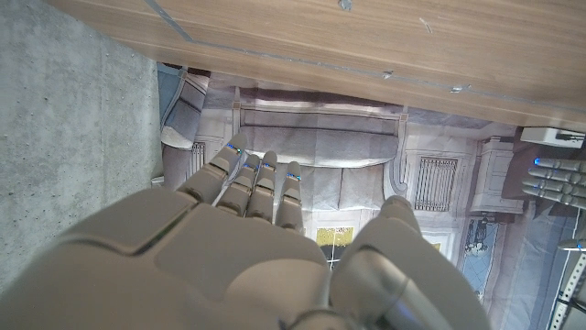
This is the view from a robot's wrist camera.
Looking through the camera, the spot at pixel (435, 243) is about 0.804m away.
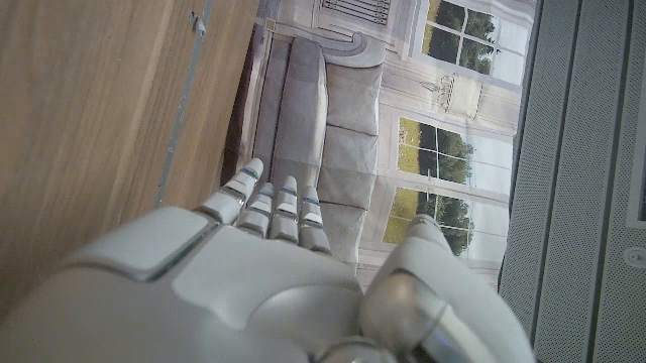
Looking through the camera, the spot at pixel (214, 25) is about 0.334m away.
